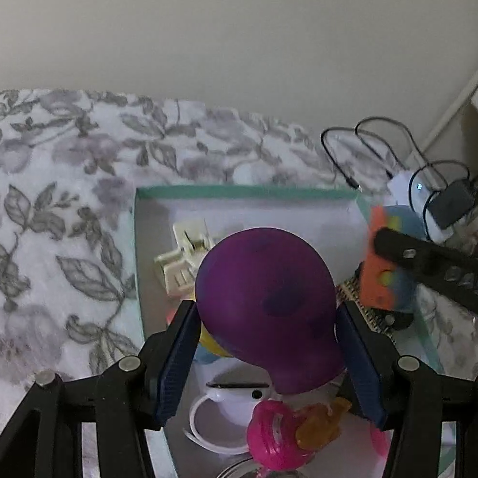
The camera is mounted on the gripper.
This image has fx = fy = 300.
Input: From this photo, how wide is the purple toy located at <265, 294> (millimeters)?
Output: Side to side, the width of the purple toy located at <265, 294> is about 52 mm.
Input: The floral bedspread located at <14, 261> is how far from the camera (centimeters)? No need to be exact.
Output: Measured from the camera, the floral bedspread located at <14, 261> is 17 cm away.
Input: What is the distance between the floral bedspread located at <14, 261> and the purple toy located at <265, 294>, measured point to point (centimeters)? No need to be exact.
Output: Measured point to point, the floral bedspread located at <14, 261> and the purple toy located at <265, 294> are 20 cm apart.
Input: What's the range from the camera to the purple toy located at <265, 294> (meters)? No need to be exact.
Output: Seen from the camera, the purple toy located at <265, 294> lies at a depth of 0.10 m.
